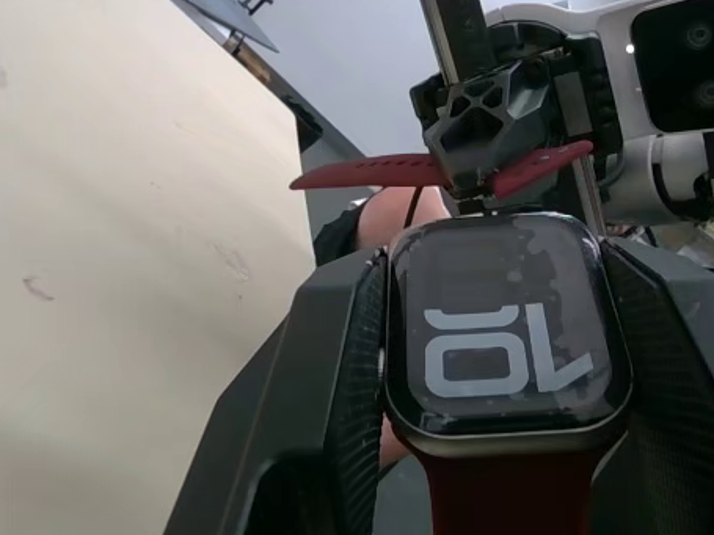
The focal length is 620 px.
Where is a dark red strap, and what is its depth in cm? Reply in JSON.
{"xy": [509, 516], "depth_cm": 7.9}
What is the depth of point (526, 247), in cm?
9.8
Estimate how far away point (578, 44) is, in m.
0.18
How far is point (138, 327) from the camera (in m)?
0.24
